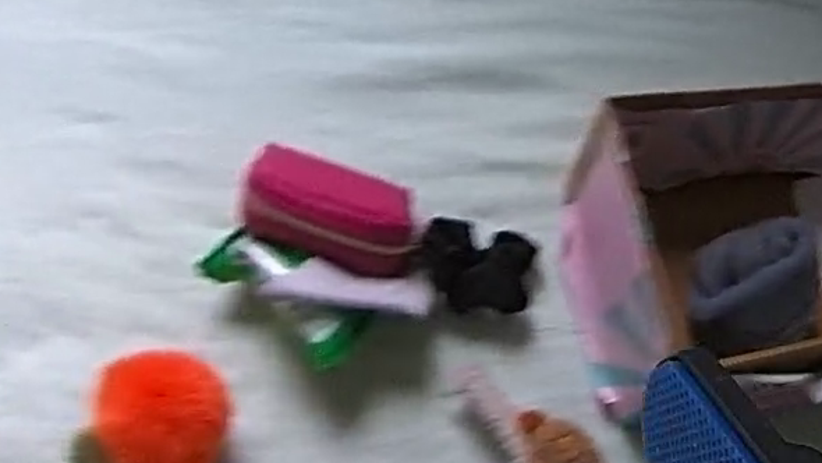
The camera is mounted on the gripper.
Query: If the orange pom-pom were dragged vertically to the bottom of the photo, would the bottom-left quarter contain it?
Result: yes
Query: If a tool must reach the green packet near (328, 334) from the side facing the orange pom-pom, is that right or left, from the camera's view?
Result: left
